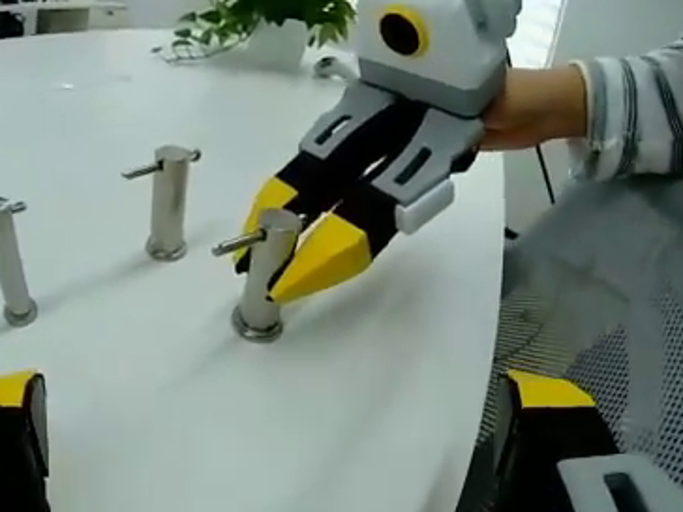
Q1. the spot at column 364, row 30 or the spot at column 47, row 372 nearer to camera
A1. the spot at column 47, row 372

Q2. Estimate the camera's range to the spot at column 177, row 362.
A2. ~6.5 in

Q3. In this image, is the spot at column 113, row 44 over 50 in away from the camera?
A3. no

